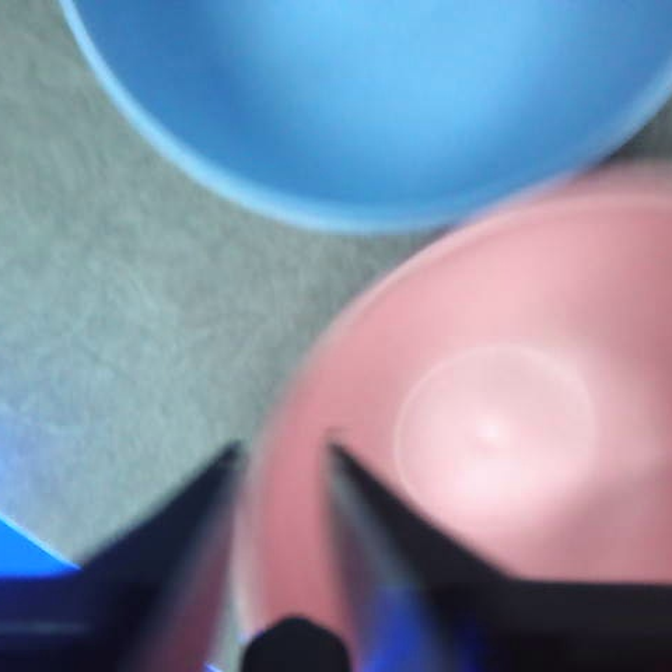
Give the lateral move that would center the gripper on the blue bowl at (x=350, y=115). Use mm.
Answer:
Right by 19 mm.
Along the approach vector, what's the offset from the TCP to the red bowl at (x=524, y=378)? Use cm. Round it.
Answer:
5 cm.
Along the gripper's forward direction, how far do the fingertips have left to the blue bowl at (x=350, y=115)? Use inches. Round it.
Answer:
3 in.
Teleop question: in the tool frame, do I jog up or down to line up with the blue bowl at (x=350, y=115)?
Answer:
Up.
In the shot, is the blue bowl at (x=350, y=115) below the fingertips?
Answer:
No.
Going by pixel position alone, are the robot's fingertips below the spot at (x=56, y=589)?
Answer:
No.
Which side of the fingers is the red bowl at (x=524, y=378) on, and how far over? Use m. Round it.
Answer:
Right by 0.07 m.
